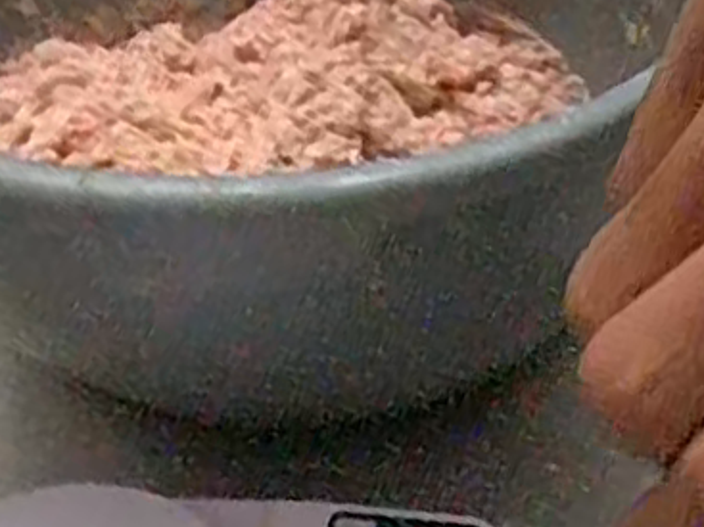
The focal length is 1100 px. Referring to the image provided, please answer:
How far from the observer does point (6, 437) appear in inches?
16.38

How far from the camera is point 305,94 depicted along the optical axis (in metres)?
0.488

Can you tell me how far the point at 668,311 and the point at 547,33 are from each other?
1.501ft

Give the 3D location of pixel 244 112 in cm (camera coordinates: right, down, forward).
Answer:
(-4.8, -7.0, 51.2)

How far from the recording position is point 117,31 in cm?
59.8

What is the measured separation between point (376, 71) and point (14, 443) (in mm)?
234

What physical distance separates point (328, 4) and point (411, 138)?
0.106 m

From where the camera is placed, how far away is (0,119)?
47.5cm

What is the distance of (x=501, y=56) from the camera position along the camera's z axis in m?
0.564

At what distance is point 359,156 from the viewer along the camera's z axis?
478 millimetres

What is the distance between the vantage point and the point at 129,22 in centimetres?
59.8

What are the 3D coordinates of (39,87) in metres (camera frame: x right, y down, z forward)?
(-0.132, -0.076, 0.487)

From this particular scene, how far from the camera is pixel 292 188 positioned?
0.305 metres

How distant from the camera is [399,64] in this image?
55.2cm

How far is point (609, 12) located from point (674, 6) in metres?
0.046

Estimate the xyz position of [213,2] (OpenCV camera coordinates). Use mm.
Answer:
(-74, -144, 611)

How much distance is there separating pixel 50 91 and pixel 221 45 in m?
0.101
